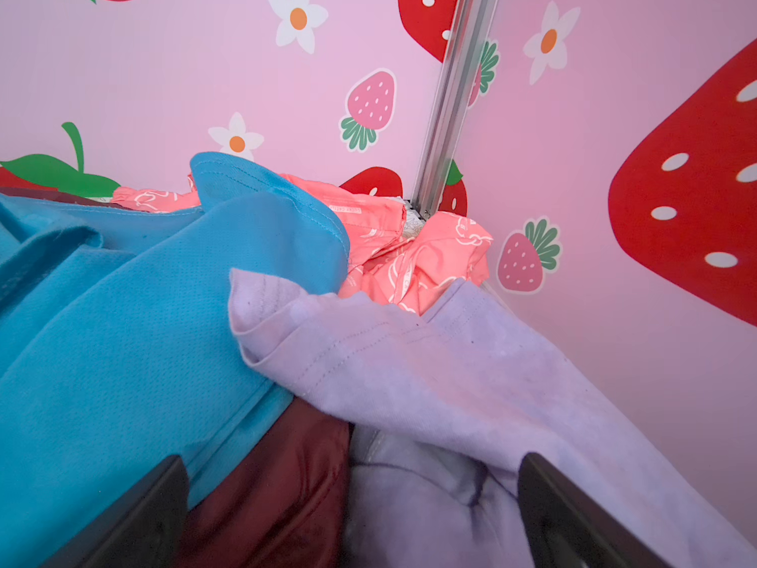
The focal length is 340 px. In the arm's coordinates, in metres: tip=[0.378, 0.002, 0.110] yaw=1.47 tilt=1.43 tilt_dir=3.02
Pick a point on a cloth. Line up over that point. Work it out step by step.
Cloth: pixel (263, 532)
Where the gripper would land: (332, 549)
Offset right in the image ≈ -0.025 m
Offset up in the image ≈ -0.001 m
Image right, in the arm's axes = (cos(yaw), sin(yaw)) = (cos(1.47), sin(1.47)) = (0.101, 0.995)
Image up, in the arm's axes = (-sin(yaw), cos(yaw)) = (-0.995, 0.101)
Move = offset right × image right + offset up × image up = -0.025 × (0.101, 0.995) + (-0.001) × (-0.995, 0.101) = (-0.002, -0.025) m
New position = tip + move = (0.378, 0.002) + (-0.002, -0.025) = (0.376, -0.023) m
Distance to move = √((-0.002)² + (-0.025)²) = 0.025 m
Already lined up (within 0.02 m)? 0.025 ≥ 0.02, so no
